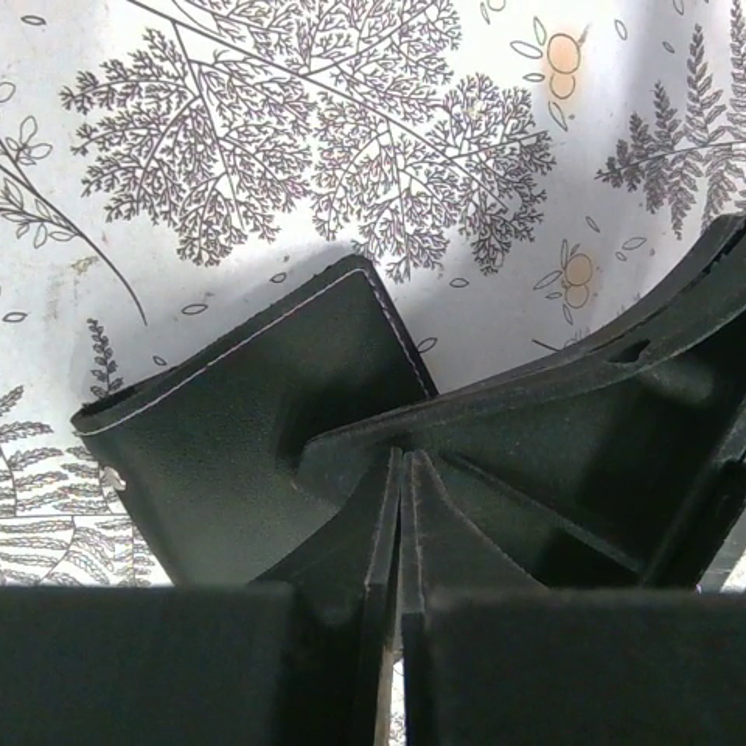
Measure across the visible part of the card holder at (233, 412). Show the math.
Physical size ≈ 8.0 cm
Edge pixels: (131, 513), (415, 351)
Size in pixels = √((415 − 131)² + (513 − 351)²) = 327 px
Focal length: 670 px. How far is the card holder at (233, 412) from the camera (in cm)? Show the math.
Distance = focal length × physical size ÷ size in pixels = 670 × 8.0 ÷ 327 = 16.4 cm
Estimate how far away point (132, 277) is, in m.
0.150
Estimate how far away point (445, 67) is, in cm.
16.7
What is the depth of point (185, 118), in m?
0.145
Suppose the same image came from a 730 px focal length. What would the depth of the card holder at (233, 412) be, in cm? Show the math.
Distance = focal length × physical size ÷ size in pixels = 730 × 8.0 ÷ 327 = 17.9 cm
